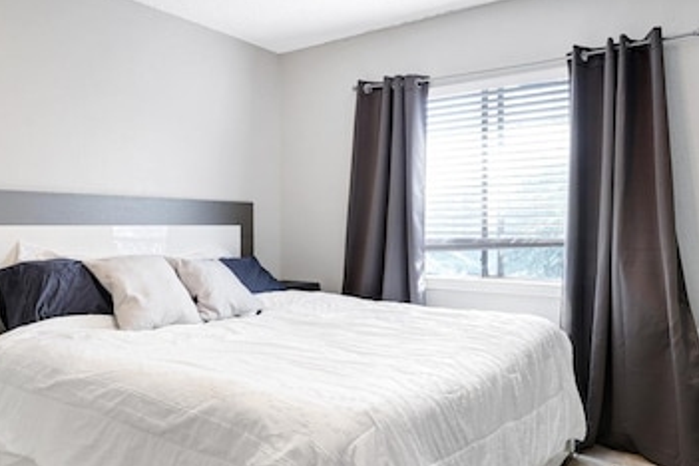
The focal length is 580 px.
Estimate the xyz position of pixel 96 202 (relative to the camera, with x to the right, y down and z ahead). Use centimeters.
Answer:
(-141, -17, 311)

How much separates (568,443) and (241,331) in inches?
64.8

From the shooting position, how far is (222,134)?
160 inches

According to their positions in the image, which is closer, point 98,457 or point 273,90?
point 98,457

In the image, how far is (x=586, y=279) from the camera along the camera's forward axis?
11.0 feet

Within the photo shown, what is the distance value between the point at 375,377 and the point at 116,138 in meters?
2.35

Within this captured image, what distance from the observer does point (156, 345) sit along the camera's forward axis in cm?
213

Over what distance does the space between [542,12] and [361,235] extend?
69.7 inches

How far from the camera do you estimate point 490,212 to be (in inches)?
150

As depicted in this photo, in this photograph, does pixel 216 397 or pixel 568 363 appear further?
pixel 568 363

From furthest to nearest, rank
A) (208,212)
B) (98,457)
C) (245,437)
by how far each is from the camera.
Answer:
1. (208,212)
2. (98,457)
3. (245,437)

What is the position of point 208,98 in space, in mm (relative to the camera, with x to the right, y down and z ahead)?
(-992, -935, 3957)

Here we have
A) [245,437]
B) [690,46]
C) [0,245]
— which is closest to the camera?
[245,437]

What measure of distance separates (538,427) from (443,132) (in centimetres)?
221

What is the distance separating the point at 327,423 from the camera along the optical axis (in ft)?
4.55

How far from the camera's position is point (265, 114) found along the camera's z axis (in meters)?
4.49

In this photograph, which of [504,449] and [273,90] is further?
[273,90]

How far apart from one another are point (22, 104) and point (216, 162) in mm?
1412

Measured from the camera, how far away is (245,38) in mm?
4236

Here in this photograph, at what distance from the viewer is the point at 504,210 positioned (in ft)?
12.3

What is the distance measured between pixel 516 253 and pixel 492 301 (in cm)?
33

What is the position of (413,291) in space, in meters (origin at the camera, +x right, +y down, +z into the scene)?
(0.40, 0.38, 3.85)

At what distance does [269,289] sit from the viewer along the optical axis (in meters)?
3.66
